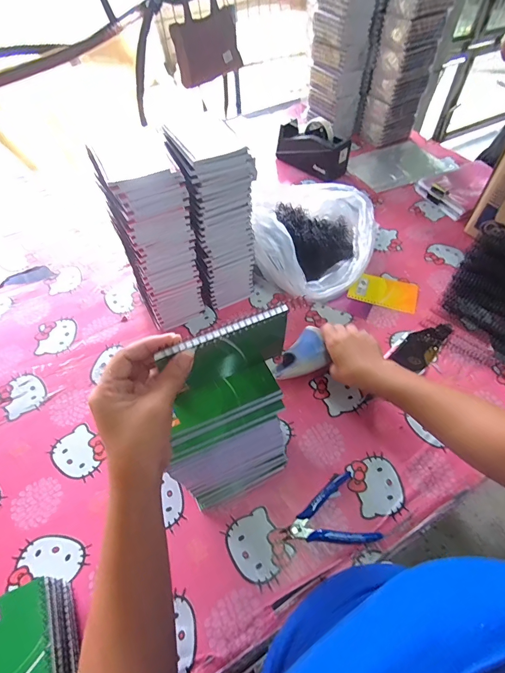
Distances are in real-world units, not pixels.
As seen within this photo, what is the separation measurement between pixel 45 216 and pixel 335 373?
2.681 feet

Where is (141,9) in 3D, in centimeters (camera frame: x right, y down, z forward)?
(-41.3, -122.1, 136.2)

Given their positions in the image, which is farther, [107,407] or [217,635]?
[217,635]

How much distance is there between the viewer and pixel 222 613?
408 millimetres

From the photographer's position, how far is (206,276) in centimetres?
62.9

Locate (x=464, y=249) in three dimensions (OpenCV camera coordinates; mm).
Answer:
(455, -187, 763)

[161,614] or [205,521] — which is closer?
[161,614]

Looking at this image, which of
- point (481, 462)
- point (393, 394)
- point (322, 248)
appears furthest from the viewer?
point (322, 248)

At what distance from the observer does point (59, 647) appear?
0.337 metres

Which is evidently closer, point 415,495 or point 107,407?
point 107,407

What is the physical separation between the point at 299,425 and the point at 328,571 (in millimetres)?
193

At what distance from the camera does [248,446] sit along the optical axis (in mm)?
428

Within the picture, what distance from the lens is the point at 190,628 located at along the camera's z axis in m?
0.399

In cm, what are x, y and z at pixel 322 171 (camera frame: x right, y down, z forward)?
(18.4, -43.4, 94.6)

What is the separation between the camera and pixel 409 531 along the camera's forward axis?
45.1 cm

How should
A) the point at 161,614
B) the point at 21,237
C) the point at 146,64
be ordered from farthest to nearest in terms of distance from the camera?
the point at 146,64 → the point at 21,237 → the point at 161,614

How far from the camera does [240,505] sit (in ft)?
1.566

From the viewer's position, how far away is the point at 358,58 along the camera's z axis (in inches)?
38.11

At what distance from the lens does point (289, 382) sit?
0.591m

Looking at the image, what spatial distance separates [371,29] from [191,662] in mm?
1323

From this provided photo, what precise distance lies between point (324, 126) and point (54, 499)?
992 mm

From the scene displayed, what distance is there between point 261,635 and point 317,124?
104.7 centimetres

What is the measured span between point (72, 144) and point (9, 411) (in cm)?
135.9
